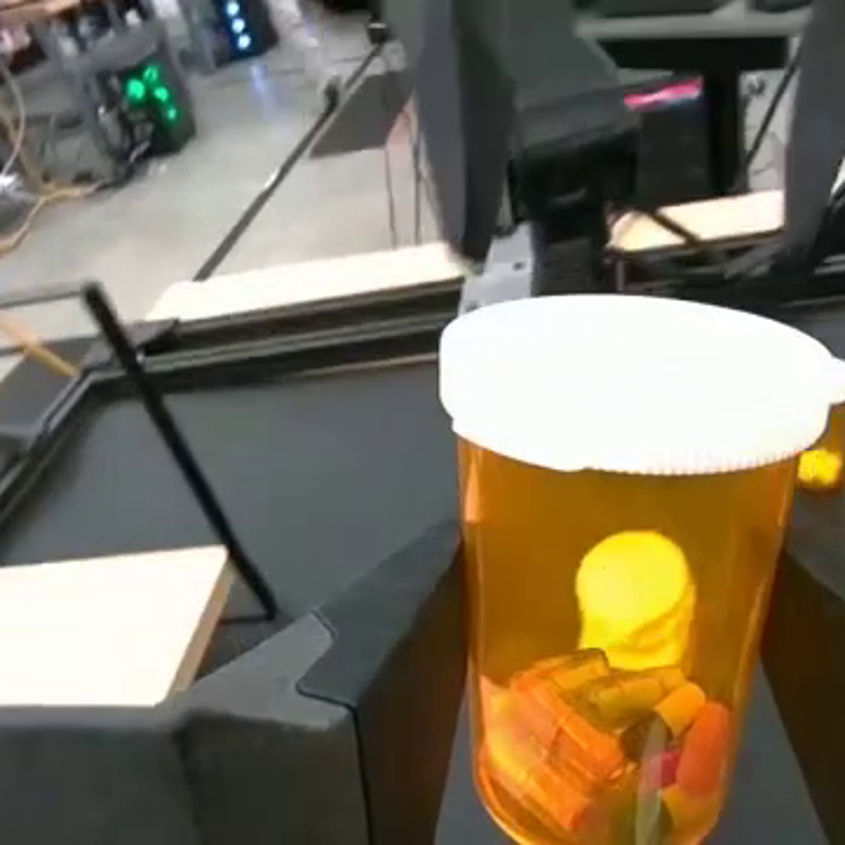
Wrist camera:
How far is the held orange bottle @ column 630, row 602 from where the fingertips are? Approximately 2.9 cm.
